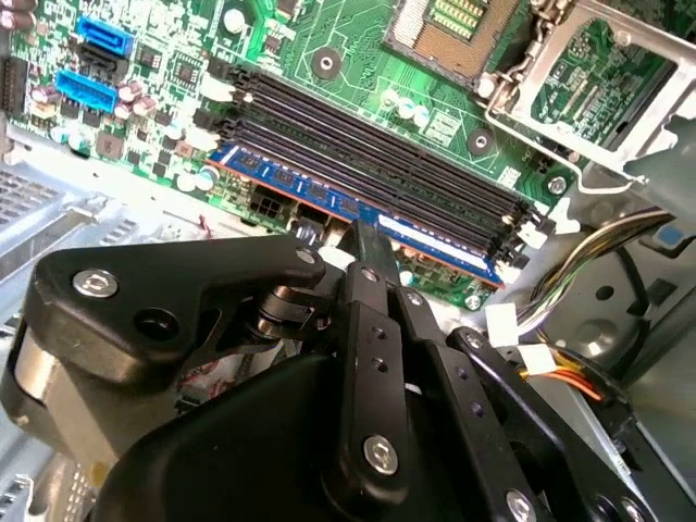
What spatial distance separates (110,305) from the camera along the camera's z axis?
6.6 centimetres

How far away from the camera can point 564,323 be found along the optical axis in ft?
0.829

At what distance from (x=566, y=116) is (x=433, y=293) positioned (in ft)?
0.342

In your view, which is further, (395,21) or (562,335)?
(562,335)

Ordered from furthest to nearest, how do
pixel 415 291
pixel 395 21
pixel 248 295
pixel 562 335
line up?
pixel 562 335 → pixel 395 21 → pixel 415 291 → pixel 248 295

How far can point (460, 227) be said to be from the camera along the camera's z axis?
0.207 metres

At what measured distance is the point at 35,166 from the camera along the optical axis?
0.676 ft

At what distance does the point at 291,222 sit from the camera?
0.201 m

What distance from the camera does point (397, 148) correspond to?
188mm

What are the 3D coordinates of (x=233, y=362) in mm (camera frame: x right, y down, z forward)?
(-71, 64, 269)

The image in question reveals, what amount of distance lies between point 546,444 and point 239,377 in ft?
0.678

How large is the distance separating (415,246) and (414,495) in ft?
0.403

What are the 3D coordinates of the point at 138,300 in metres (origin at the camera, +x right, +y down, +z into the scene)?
(-0.034, 0.007, 0.069)

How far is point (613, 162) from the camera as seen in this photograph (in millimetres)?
174

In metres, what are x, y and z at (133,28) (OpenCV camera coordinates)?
(-0.085, -0.093, 0.170)

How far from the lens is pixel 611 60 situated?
0.176 metres

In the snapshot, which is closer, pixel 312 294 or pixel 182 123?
pixel 312 294

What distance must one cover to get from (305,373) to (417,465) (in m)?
0.026

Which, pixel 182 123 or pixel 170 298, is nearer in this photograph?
pixel 170 298

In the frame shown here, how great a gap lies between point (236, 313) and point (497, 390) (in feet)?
0.218

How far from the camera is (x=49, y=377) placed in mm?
65

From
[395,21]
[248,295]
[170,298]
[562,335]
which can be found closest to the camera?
[170,298]

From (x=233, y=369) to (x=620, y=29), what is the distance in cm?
25.7
